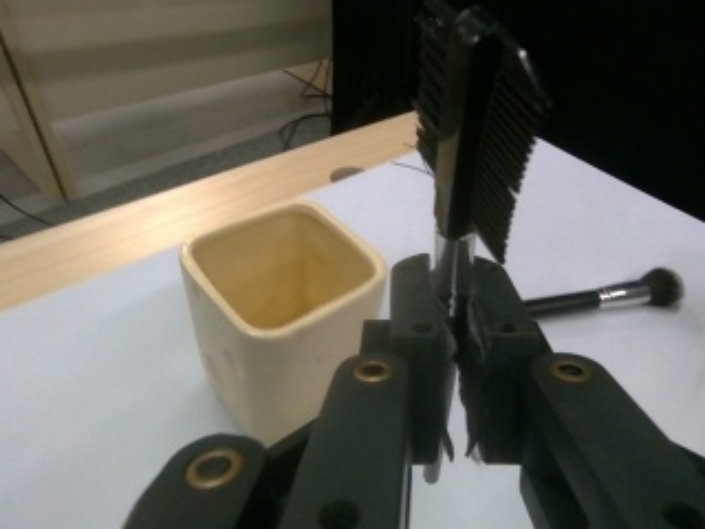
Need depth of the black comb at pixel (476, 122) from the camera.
7.2 centimeters

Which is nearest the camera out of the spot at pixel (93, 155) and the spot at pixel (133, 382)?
The spot at pixel (133, 382)

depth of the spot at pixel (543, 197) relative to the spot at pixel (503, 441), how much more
42.0 centimeters

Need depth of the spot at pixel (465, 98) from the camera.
7.0 centimeters

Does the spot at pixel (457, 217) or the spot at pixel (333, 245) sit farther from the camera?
The spot at pixel (333, 245)

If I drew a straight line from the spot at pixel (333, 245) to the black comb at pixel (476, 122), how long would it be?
19.9 centimeters

